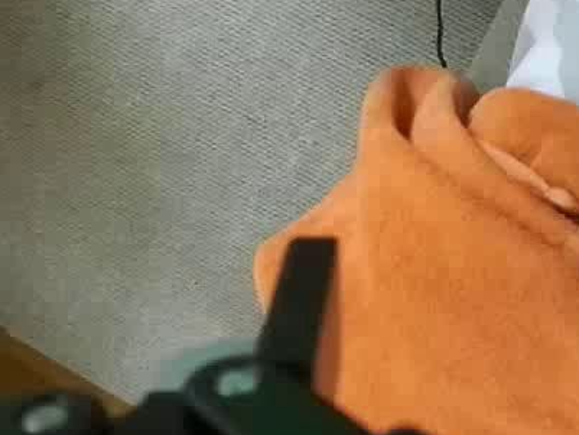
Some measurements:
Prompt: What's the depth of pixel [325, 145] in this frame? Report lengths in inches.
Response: around 50.8in

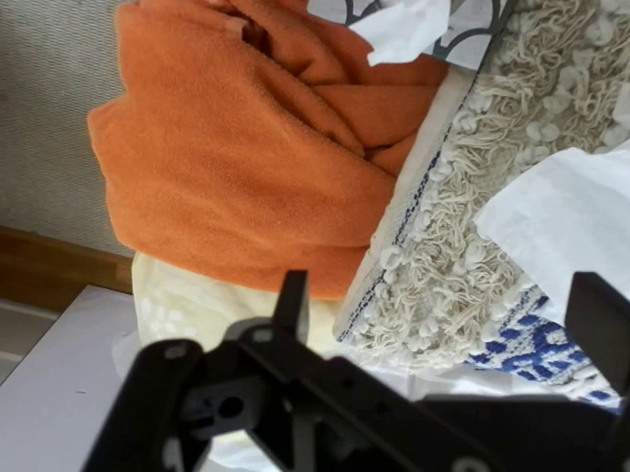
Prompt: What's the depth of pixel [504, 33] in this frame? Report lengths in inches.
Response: around 11.9in

